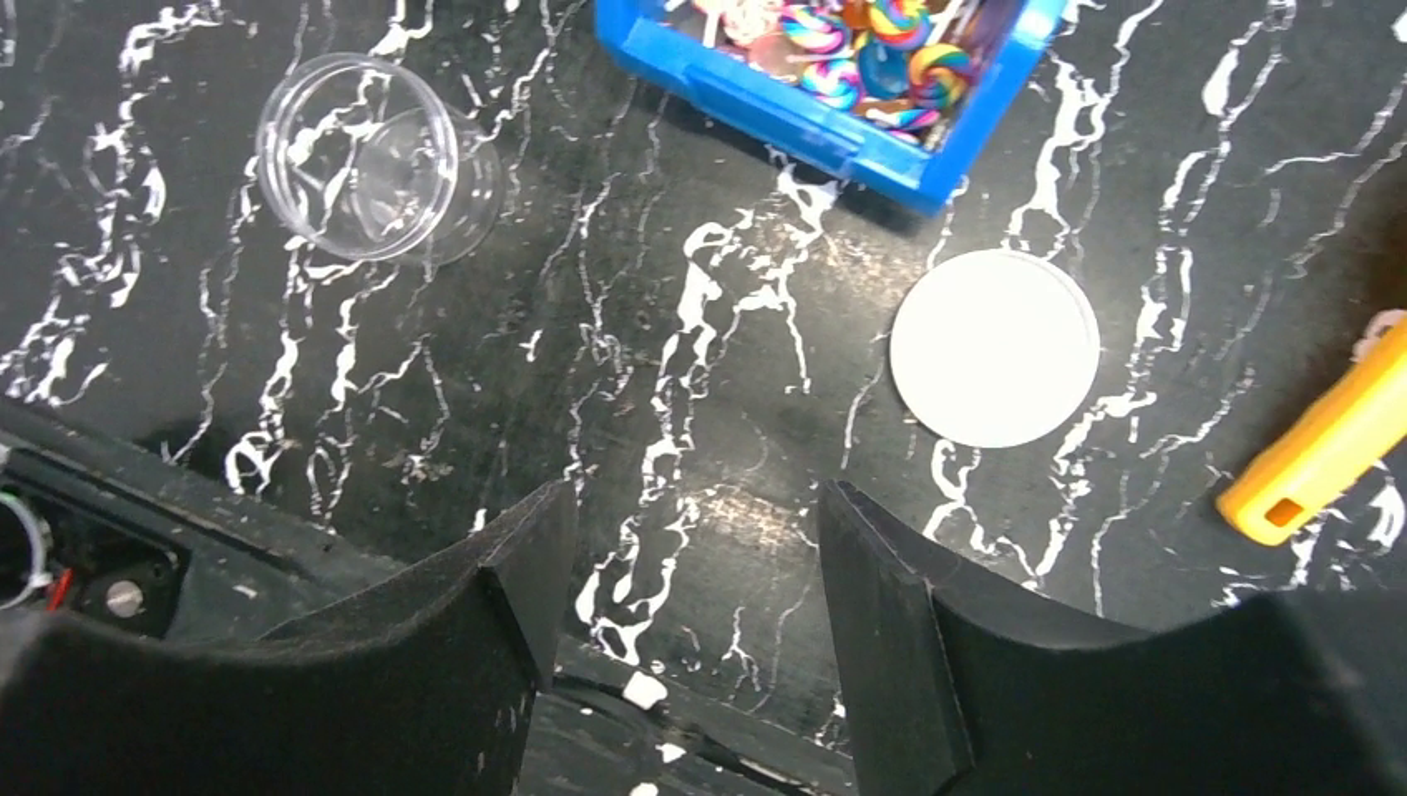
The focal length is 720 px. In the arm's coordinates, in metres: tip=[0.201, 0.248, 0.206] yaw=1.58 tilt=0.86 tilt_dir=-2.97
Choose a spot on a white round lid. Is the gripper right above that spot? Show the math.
White round lid: at (994, 339)
Spot straight below the gripper: (771, 433)
Error right in the image ~ 0.098 m
Error up in the image ~ 0.041 m
Image right, in the arm's axes = (cos(yaw), sin(yaw)) = (cos(1.58), sin(1.58)) = (-0.009, 1.000)
Image up, in the arm's axes = (-sin(yaw), cos(yaw)) = (-1.000, -0.009)
Move = error right * image right + error up * image up = 0.098 * (-0.009, 1.000) + 0.041 * (-1.000, -0.009) = (-0.042, 0.098) m
Target = tip + move = (0.201, 0.248) + (-0.042, 0.098) = (0.159, 0.346) m
Length of the move = sqrt((-0.042)**2 + 0.098**2) = 0.107 m
Lined up (within 0.02 m)? 0.107 >= 0.02, so no
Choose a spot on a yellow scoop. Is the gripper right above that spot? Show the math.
Yellow scoop: at (1351, 427)
Spot straight below the gripper: (771, 433)
Error right in the image ~ 0.225 m
Error up in the image ~ 0.005 m
Image right, in the arm's axes = (cos(yaw), sin(yaw)) = (cos(1.58), sin(1.58)) = (-0.009, 1.000)
Image up, in the arm's axes = (-sin(yaw), cos(yaw)) = (-1.000, -0.009)
Move = error right * image right + error up * image up = 0.225 * (-0.009, 1.000) + 0.005 * (-1.000, -0.009) = (-0.007, 0.225) m
Target = tip + move = (0.201, 0.248) + (-0.007, 0.225) = (0.194, 0.473) m
Length of the move = sqrt((-0.007)**2 + 0.225**2) = 0.225 m
Lined up (within 0.02 m)? 0.225 >= 0.02, so no
